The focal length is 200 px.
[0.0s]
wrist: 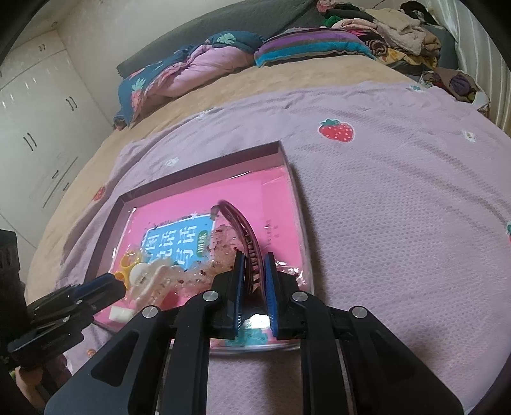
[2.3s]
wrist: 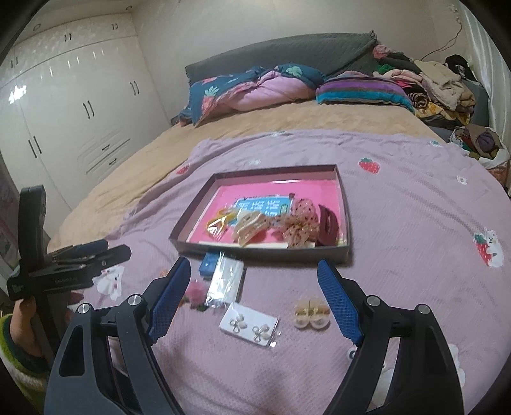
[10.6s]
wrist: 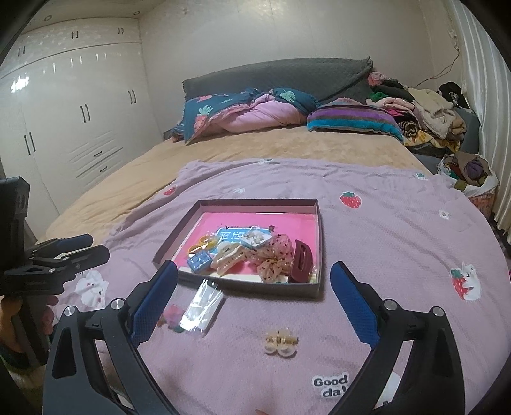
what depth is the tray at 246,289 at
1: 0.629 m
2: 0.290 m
2
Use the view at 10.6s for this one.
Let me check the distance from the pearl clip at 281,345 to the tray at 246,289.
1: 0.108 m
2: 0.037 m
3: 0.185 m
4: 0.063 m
1
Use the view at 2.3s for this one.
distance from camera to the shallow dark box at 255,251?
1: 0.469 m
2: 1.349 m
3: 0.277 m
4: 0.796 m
3
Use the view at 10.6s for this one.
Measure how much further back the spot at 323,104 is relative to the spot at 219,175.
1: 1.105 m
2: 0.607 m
2
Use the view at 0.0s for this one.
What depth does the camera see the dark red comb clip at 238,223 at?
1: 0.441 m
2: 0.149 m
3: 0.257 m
2
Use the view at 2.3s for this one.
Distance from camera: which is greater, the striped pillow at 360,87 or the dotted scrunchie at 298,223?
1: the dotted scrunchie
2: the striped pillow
2
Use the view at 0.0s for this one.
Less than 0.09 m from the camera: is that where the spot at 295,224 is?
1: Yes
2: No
2
